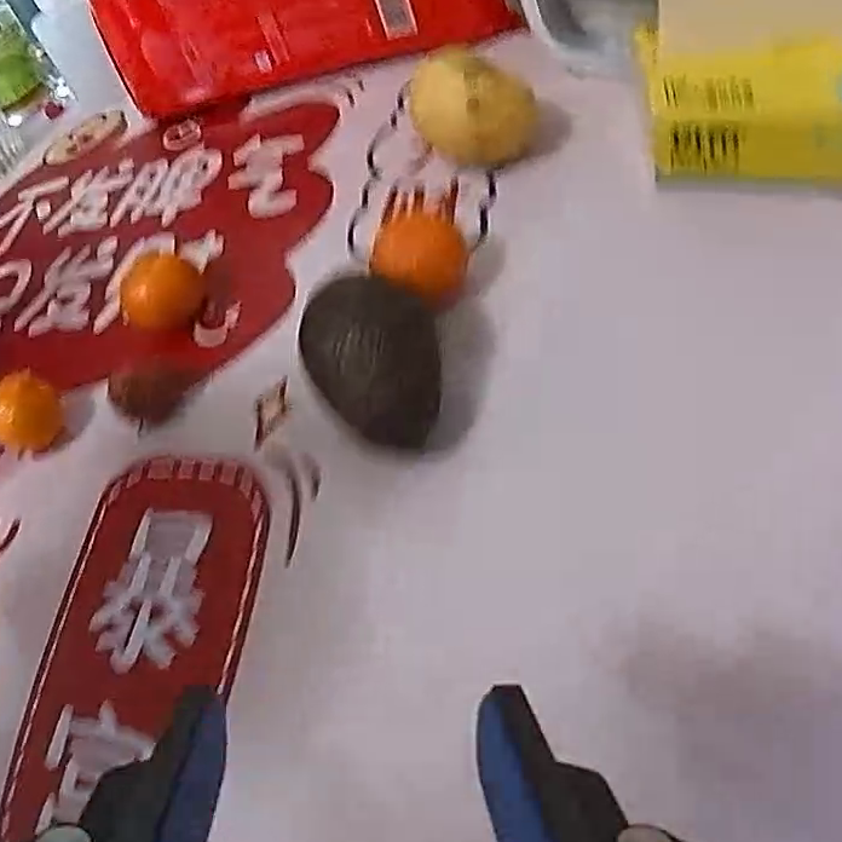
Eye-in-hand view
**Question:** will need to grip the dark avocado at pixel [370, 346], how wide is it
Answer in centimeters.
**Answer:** roughly 5.5 cm

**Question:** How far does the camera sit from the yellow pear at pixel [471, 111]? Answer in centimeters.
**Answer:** roughly 32.7 cm

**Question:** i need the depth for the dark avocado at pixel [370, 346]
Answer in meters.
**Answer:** roughly 0.269 m

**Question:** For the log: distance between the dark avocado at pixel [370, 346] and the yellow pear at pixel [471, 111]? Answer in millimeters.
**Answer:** roughly 158 mm

